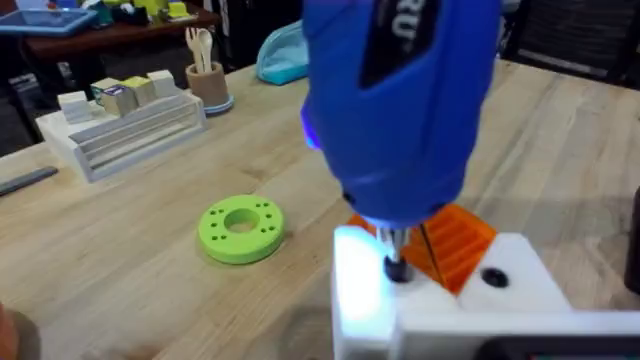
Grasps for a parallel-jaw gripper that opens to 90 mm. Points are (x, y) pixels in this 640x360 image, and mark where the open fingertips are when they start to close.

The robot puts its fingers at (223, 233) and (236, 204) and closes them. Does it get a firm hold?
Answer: No

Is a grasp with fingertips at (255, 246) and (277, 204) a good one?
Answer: No

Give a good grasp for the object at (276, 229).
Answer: [[238, 228], [290, 249]]

